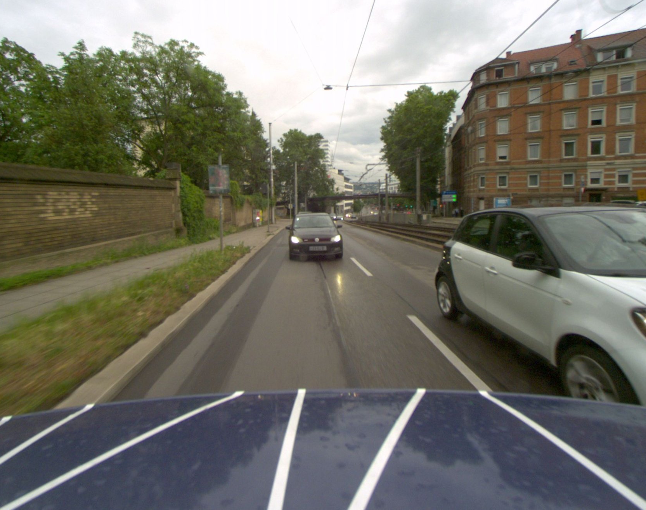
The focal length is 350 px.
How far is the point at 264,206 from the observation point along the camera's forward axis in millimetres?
31464

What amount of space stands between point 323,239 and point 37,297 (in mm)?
7520

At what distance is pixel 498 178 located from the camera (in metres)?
45.0

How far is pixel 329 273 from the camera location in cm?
930

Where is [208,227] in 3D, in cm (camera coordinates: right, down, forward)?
(-582, -141, 1735)

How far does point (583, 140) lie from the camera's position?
40677 millimetres

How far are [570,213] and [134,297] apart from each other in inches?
1922

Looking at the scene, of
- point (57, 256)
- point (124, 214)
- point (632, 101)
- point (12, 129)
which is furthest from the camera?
point (632, 101)

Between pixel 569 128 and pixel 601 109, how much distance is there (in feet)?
11.0

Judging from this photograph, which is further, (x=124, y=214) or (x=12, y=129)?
(x=12, y=129)

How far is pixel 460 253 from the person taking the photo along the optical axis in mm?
4241

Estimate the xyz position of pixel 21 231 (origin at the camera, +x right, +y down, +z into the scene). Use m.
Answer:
(-6.00, -0.46, 6.64)

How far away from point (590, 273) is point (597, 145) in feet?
174

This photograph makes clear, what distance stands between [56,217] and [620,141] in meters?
51.3

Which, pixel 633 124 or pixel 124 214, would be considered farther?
pixel 633 124

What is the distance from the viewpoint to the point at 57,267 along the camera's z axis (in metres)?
7.59

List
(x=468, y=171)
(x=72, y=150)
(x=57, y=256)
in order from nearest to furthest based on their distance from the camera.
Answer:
(x=57, y=256) < (x=72, y=150) < (x=468, y=171)

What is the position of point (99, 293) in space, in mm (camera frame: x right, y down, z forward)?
(-4212, 711, 6500)

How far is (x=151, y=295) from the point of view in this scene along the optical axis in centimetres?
606

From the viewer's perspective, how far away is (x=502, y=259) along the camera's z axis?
196 inches

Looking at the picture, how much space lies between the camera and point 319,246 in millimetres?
11417

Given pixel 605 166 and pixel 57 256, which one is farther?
pixel 605 166

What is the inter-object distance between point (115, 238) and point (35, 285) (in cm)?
344
